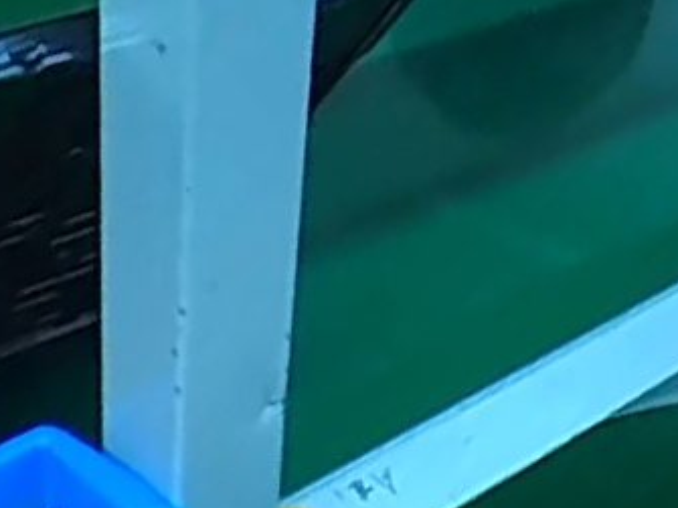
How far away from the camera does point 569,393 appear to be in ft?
1.953

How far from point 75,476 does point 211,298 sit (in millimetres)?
82

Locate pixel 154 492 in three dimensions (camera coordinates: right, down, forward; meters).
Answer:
(-0.054, 0.069, 0.404)

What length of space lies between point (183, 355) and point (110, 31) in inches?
3.45

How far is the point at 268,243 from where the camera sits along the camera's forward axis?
380mm

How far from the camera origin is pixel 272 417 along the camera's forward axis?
0.415 m

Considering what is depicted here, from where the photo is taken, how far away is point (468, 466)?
533mm

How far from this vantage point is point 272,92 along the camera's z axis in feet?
1.173

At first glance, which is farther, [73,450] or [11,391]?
[11,391]

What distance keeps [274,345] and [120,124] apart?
81 millimetres

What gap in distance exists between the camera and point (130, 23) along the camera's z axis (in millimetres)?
345

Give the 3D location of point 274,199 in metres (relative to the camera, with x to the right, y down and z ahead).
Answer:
(-0.017, -0.015, 0.374)

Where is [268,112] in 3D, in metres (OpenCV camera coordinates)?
(-0.018, -0.036, 0.360)

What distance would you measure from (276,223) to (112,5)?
73 millimetres

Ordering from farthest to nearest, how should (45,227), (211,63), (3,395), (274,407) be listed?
1. (3,395)
2. (45,227)
3. (274,407)
4. (211,63)

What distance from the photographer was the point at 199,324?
1.216 feet

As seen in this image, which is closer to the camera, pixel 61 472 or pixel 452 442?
pixel 61 472

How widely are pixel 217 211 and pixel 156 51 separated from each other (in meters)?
0.045

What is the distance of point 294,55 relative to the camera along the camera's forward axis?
35.6cm

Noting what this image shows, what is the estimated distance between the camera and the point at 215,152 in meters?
0.352

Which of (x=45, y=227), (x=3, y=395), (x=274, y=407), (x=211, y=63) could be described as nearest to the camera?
(x=211, y=63)

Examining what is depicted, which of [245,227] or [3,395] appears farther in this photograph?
[3,395]
